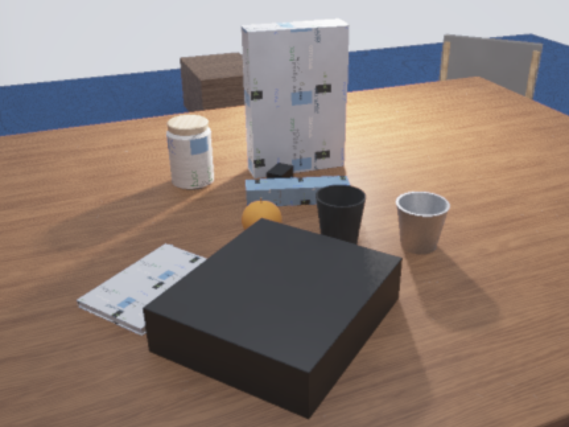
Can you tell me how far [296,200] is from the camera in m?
1.122

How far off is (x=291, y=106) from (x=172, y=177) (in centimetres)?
25.8

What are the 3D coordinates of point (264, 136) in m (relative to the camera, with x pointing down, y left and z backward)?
(-0.144, 0.037, -1.194)

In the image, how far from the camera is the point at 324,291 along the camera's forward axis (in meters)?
0.776

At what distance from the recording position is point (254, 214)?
99.2cm

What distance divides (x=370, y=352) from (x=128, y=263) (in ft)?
1.323

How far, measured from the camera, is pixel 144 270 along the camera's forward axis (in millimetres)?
930

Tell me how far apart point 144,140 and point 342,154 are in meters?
0.449

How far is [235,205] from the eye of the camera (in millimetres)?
1130

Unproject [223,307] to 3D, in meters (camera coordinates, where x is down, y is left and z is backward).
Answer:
(0.111, 0.072, -0.752)

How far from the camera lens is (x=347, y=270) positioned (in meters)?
0.817

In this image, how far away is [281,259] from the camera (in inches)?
33.16

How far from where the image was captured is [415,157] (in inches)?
51.53

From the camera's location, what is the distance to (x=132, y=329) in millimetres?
827

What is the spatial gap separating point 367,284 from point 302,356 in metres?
0.156

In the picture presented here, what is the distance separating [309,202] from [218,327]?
0.449 meters

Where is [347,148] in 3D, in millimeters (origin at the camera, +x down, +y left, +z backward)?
(-140, -137, -1356)
